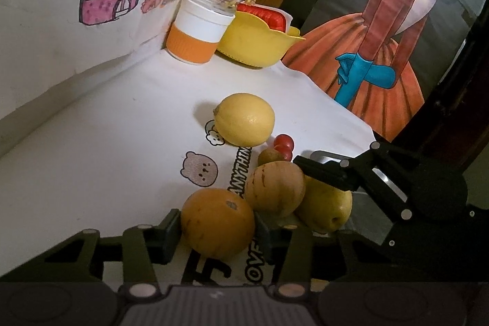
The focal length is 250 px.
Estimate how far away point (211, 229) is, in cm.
13.5
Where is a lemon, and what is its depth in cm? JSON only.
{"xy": [244, 119], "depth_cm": 23.5}
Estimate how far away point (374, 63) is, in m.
0.740
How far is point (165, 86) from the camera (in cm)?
29.5
